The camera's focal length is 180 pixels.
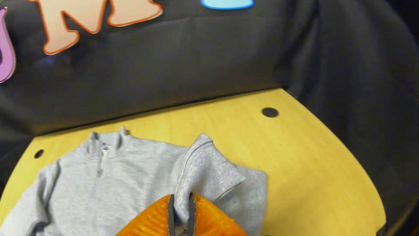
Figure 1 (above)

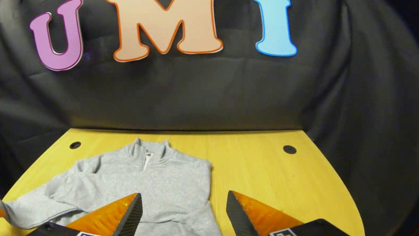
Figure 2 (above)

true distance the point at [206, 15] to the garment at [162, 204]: 25 inches.
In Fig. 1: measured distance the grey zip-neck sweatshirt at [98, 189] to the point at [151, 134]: 10 inches.
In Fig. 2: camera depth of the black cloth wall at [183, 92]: 23 inches.
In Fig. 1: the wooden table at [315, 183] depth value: 12 inches.
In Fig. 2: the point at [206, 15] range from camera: 19 inches.
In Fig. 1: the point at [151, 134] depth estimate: 19 inches.
